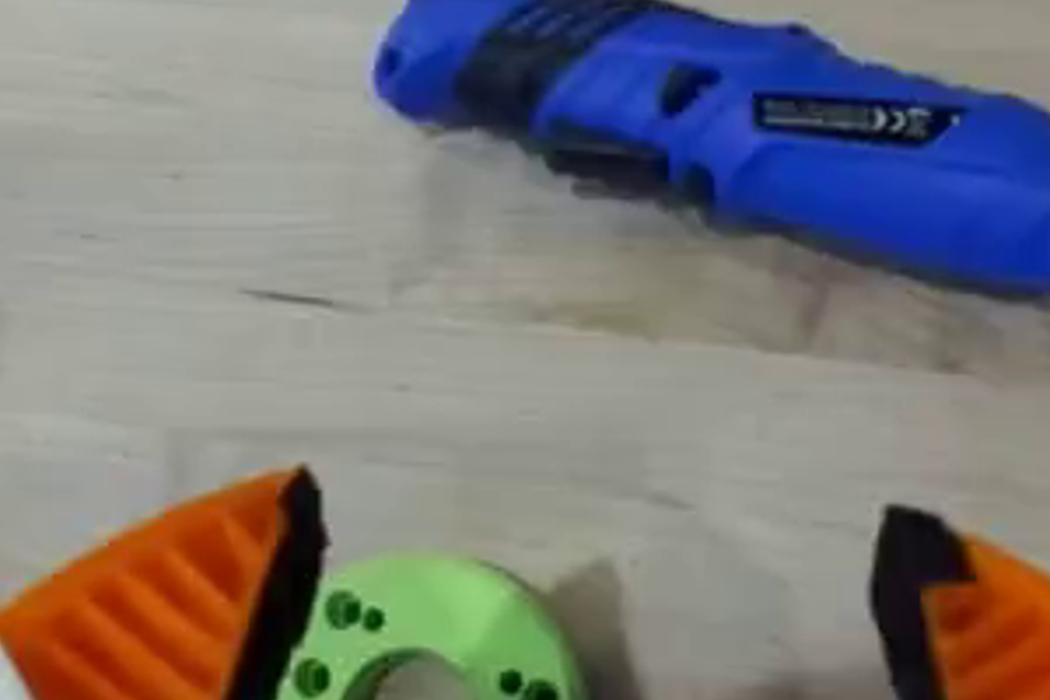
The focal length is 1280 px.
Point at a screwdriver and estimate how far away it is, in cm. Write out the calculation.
Position in the image: (701, 110)
Edges: (781, 234), (835, 46)
Span in the image = sqrt((835 - 781)**2 + (234 - 46)**2) = 196 px
True span ~ 4.9 cm
Depth = focal length * true span / span in the image = 1280 * 4.9 / 196 = 32.0 cm
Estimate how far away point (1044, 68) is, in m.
0.35
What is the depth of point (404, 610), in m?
0.33
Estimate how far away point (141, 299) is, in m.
0.38
